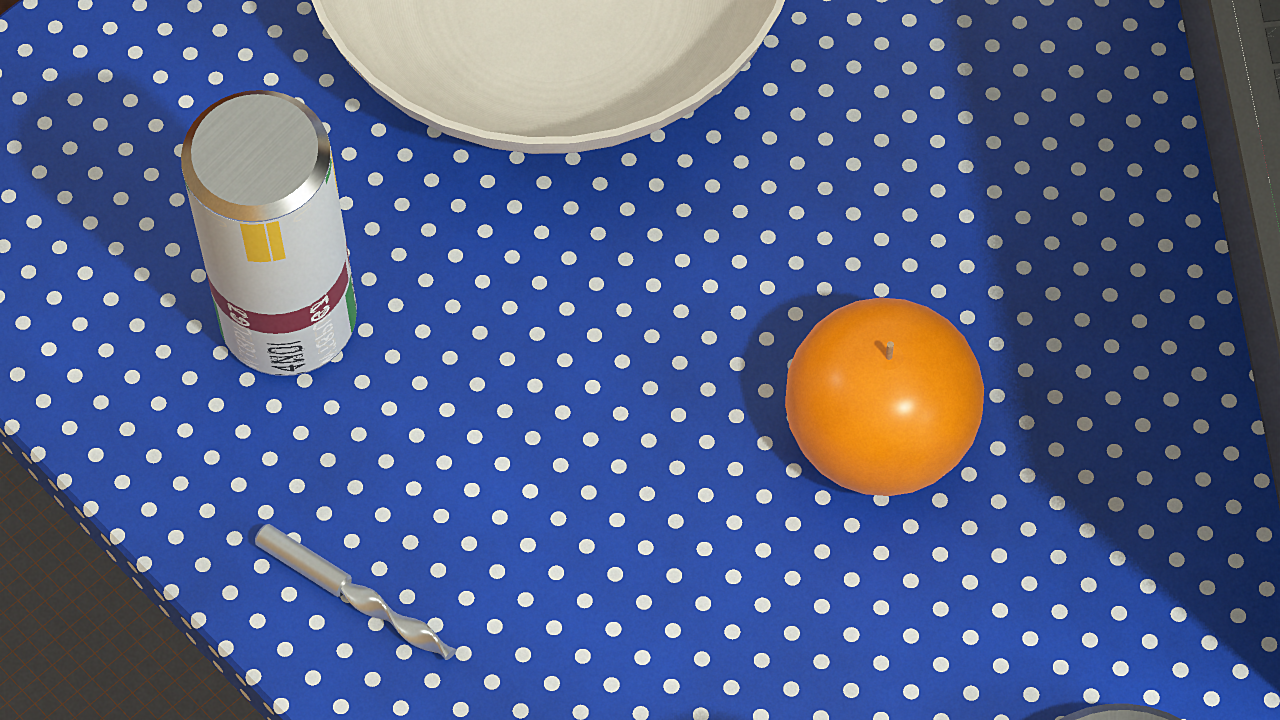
(1) What depth would a depth sensor at the camera report for the can at x=271, y=231?
A: 137 cm
B: 264 cm
C: 71 cm
D: 37 cm
Solution: A
(2) Measure the spot at pixel x=712, y=103 to the spot at pixel x=611, y=48, straight line.
A: 5 cm
B: 3 cm
Solution: A
(3) Quick one: depth of the spot at pixel x=1069, y=166?
A: 315 cm
B: 151 cm
Solution: B
(4) For this image, determine the depth of the spot at pixel x=231, y=246.
A: 138 cm
B: 203 cm
C: 299 cm
Solution: A
(5) What distance separates the spot at pixel x=712, y=103 from the camera?
A: 153 cm
B: 265 cm
Solution: A
